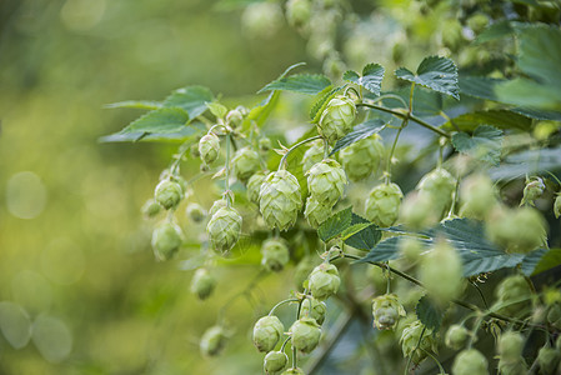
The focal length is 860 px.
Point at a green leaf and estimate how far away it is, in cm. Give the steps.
Pixel: (490, 120)
Opposite edges: (444, 125), (530, 120)
Size in the image = √((530 - 444)² + (125 - 120)²) = 86 px
Real size ≈ 5.8 cm
Depth = focal length × real size / size in the image = 860 × 5.8 / 86 = 58.0 cm
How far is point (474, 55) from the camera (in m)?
0.682
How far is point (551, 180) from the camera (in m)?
0.544
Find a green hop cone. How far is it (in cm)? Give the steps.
Pixel: (440, 274)
Opposite edges: (440, 241), (445, 304)
Size in the image = √((445 - 440)² + (304 - 241)²) = 63 px
Real size ≈ 2.8 cm
Depth = focal length × real size / size in the image = 860 × 2.8 / 63 = 38.2 cm
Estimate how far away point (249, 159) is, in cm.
55.1
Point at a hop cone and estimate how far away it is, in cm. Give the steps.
Pixel: (280, 199)
Opposite edges: (280, 229), (281, 170)
Size in the image = √((281 - 280)² + (229 - 170)²) = 59 px
Real size ≈ 3.3 cm
Depth = focal length × real size / size in the image = 860 × 3.3 / 59 = 48.1 cm
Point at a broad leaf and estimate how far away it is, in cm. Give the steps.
Pixel: (300, 84)
Opposite edges: (259, 90), (330, 81)
Size in the image = √((330 - 259)² + (90 - 81)²) = 72 px
Real size ≈ 4.4 cm
Depth = focal length × real size / size in the image = 860 × 4.4 / 72 = 52.6 cm
